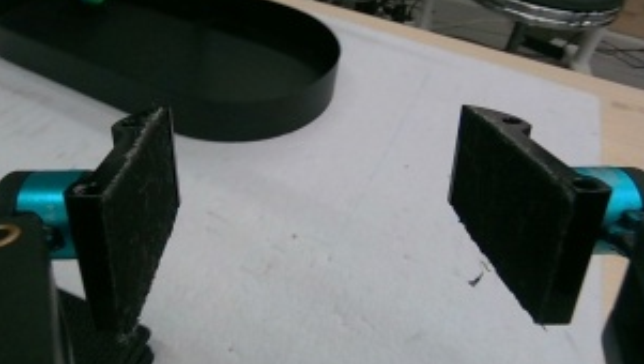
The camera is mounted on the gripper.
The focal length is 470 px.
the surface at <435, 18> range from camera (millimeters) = 2089
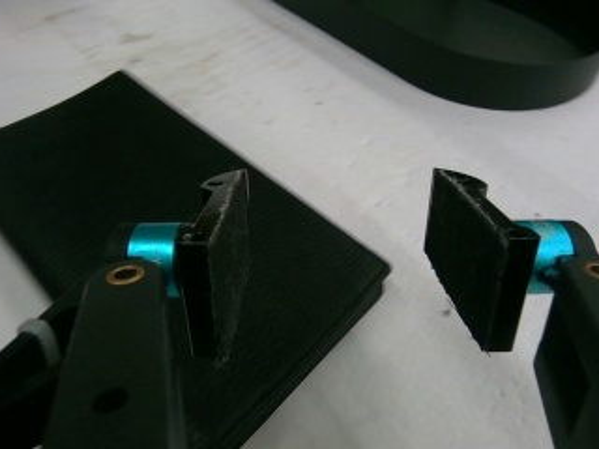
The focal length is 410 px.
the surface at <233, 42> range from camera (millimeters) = 280
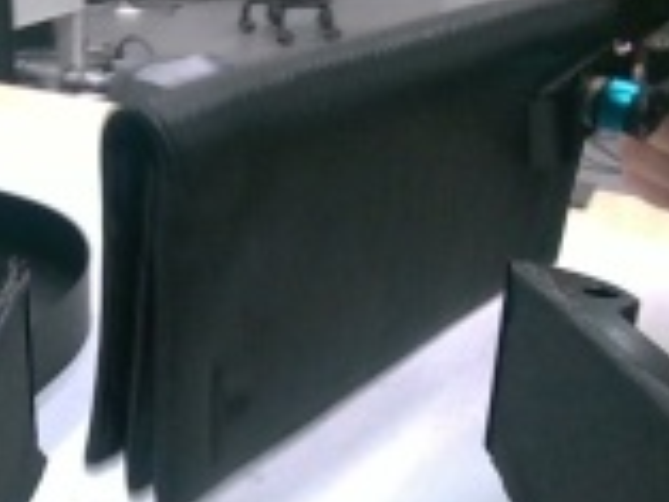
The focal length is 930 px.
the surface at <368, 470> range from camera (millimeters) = 310
